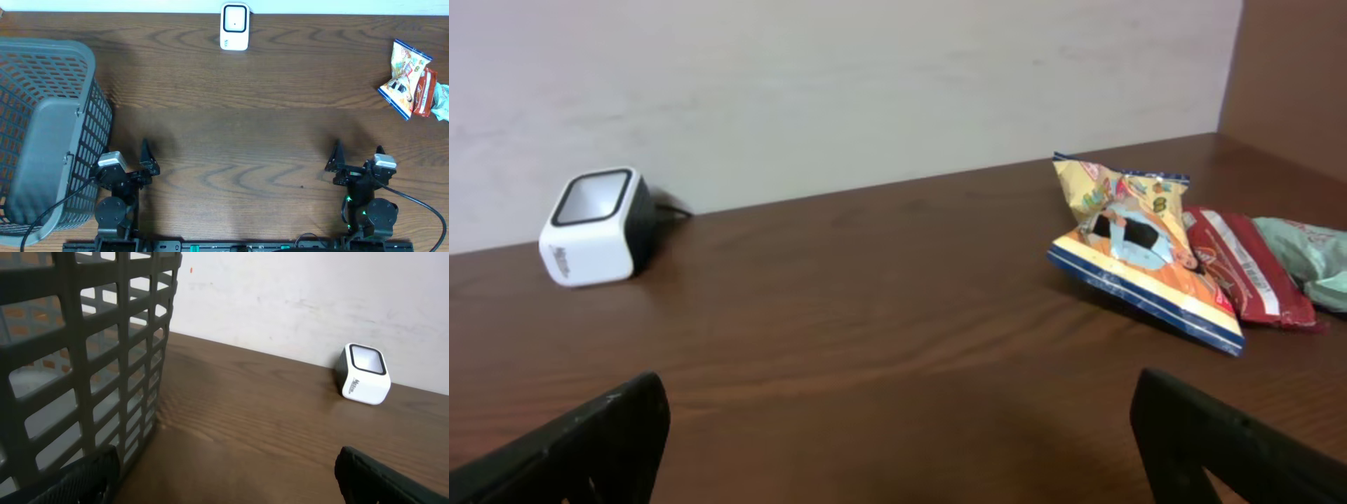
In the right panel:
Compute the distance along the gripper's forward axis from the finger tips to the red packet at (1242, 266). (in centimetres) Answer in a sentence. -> Along the gripper's pointing direction, the red packet at (1242, 266) lies ahead of the fingertips by 23.9 cm.
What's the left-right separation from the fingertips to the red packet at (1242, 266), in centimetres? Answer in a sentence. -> The arm's lateral step to align the jaws with the red packet at (1242, 266) is 26.5 cm right.
